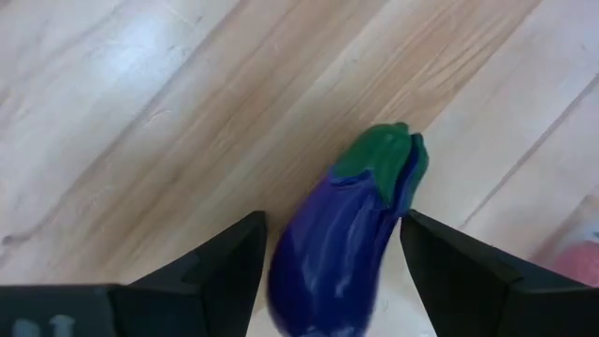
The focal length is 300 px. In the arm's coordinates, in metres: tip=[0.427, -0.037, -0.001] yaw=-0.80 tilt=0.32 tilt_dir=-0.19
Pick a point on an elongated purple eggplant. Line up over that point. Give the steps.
Elongated purple eggplant: pixel (342, 253)
Going straight down, the gripper lands at: (330, 224)
Error right in the image ≈ -0.004 m
Error up in the image ≈ -0.002 m
Image right, in the arm's axes = (cos(yaw), sin(yaw)) = (cos(-0.80), sin(-0.80)) = (0.697, -0.717)
Image up, in the arm's axes = (-sin(yaw), cos(yaw)) = (0.717, 0.697)
Move = error right × image right + error up × image up = -0.004 × (0.697, -0.717) + (-0.002) × (0.717, 0.697) = (-0.004, 0.001) m
Target = tip + move = (0.427, -0.037) + (-0.004, 0.001) = (0.423, -0.036) m
Distance to move = √((-0.004)² + 0.001²) = 0.004 m
Lined up before the move (within 0.02 m)? 0.004 < 0.02, so yes
